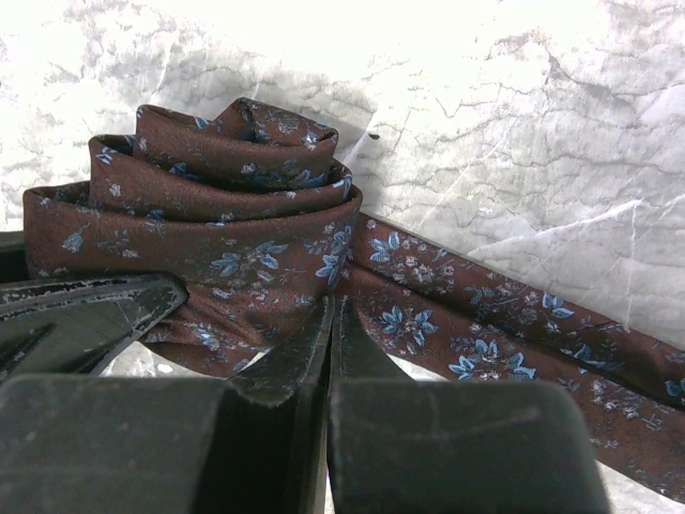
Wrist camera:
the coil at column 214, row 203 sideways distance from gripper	left by 30 mm
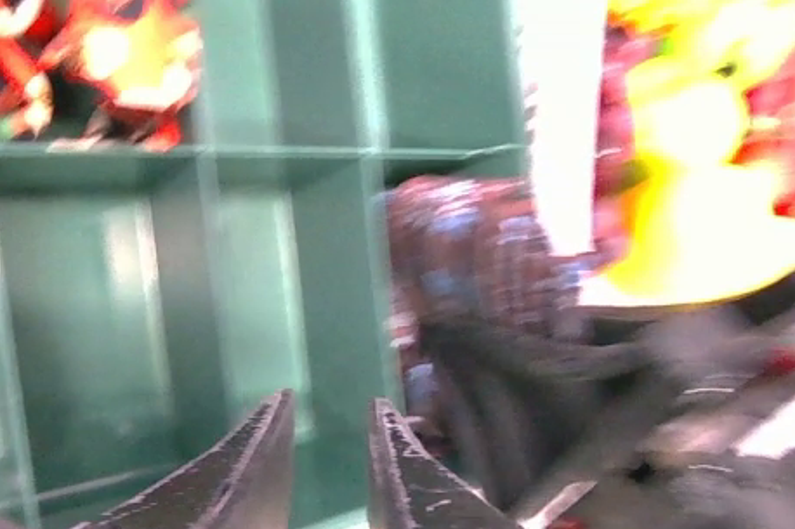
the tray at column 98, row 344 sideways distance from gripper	left by 89 mm
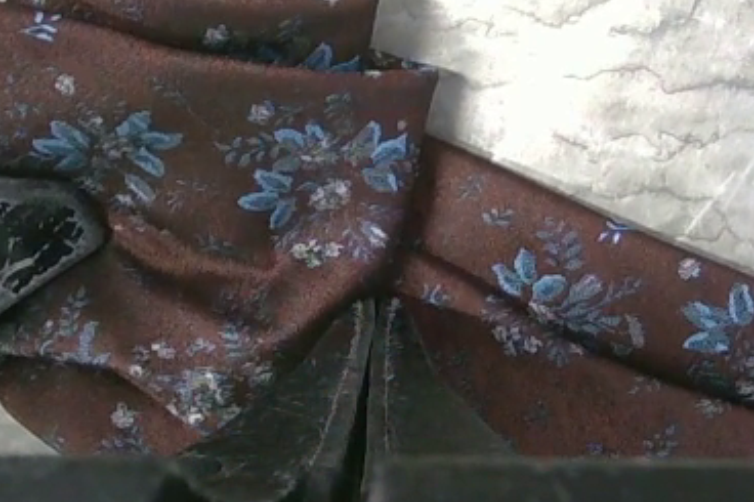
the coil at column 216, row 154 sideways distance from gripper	left by 25 mm
